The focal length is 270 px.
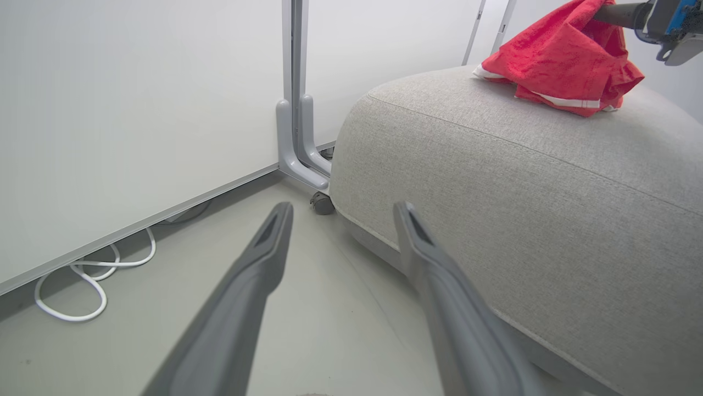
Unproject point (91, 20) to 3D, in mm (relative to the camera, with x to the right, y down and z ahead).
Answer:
(-338, -222, 326)

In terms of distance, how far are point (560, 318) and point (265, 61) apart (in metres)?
0.649

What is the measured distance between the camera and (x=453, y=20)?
1.068 m

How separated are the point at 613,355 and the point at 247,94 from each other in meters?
0.693

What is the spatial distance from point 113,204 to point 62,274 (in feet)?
0.605

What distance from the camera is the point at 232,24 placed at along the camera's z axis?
1.546 ft

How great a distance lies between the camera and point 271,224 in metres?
0.093

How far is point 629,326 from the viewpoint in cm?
25.7

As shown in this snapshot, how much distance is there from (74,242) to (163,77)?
30.6 cm

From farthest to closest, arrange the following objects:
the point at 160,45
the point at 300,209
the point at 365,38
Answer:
1. the point at 365,38
2. the point at 300,209
3. the point at 160,45

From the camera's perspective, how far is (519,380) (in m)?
0.045

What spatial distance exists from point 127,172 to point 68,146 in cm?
8.7

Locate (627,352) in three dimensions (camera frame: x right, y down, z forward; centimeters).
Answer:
(29.6, 17.4, 26.6)

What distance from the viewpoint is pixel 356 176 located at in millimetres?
449

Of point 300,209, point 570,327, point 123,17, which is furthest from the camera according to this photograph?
point 300,209

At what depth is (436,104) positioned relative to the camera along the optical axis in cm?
36.7

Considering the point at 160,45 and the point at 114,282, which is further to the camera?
the point at 114,282

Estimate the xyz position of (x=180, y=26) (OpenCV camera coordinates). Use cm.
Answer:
(-26.9, -25.9, 41.0)

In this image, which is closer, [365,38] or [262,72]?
[262,72]

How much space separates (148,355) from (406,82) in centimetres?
58.0

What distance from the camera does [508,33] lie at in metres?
1.187

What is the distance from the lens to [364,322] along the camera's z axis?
46.2cm
